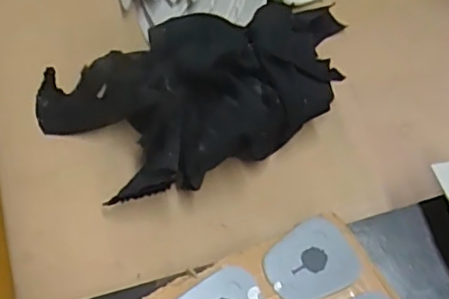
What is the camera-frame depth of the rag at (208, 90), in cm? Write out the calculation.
Edges: (43, 133), (333, 16)
Physical span parallel to the image plane: about 15.4 cm
Span in pixels = sqrt((333 - 43)^2 + (133 - 16)^2) = 313 px
Focal length: about 600 px
Depth = focal length * physical span / span in pixels = 600 * 15.4 / 313 = 29.5 cm
